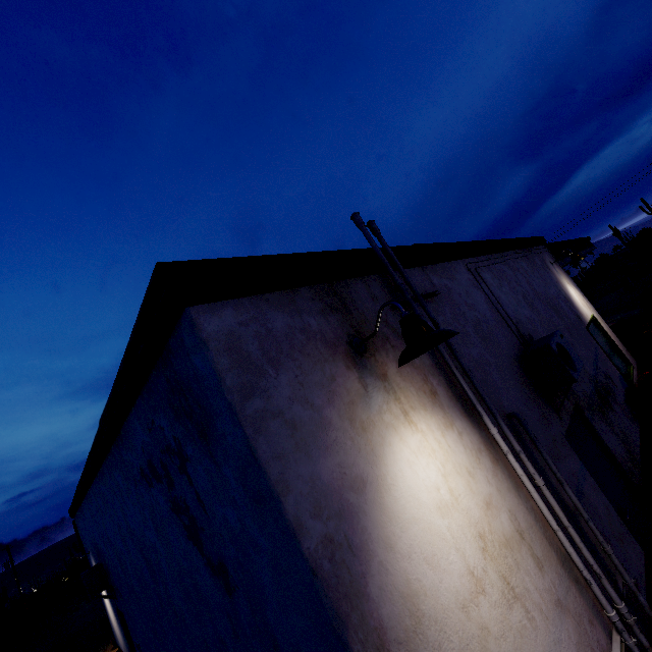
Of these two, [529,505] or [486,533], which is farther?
[529,505]

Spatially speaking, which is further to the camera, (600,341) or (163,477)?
(600,341)

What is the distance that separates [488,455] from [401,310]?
1.66 m

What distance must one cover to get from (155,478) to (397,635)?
2445mm

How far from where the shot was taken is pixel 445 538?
2.14m

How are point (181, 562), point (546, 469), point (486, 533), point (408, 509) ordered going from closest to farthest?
point (408, 509) < point (486, 533) < point (181, 562) < point (546, 469)

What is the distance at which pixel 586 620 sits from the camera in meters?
2.53

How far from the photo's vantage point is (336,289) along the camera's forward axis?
278 centimetres

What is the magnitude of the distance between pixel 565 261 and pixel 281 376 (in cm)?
1182

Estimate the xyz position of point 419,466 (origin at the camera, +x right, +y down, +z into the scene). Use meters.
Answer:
(0.66, 1.00, 2.32)

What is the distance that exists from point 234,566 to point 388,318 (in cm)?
224

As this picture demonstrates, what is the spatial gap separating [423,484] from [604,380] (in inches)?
239

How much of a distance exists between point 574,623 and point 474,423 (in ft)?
5.01

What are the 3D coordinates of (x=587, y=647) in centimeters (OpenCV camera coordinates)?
(192, 236, 240)

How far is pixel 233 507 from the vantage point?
2.02m

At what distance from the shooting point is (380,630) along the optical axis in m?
1.62

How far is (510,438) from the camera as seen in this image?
9.86 feet

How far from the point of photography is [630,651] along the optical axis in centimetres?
266

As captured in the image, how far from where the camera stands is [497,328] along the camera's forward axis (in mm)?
4414

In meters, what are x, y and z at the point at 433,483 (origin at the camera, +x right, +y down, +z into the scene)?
(0.76, 1.12, 2.32)

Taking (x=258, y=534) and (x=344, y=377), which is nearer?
(x=258, y=534)

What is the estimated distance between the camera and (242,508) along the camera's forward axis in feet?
6.34

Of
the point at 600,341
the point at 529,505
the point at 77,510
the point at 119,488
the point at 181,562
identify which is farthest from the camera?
the point at 77,510
